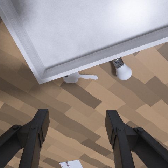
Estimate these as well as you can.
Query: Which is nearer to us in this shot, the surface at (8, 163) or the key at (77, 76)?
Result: Of the surface at (8, 163) and the key at (77, 76), the one in front from the camera's view is the key at (77, 76).
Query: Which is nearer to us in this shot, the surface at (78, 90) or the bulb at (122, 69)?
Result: Of the surface at (78, 90) and the bulb at (122, 69), the one in front from the camera's view is the bulb at (122, 69).
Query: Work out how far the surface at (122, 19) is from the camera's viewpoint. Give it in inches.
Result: The distance from the camera to the surface at (122, 19) is 7.1 in.
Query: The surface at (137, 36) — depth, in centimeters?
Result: The surface at (137, 36) has a depth from the camera of 19.2 cm.
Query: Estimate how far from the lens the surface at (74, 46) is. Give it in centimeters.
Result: The surface at (74, 46) sits 19.3 cm from the camera.
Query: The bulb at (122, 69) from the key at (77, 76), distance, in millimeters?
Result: Straight-line distance, the bulb at (122, 69) to the key at (77, 76): 70 mm.
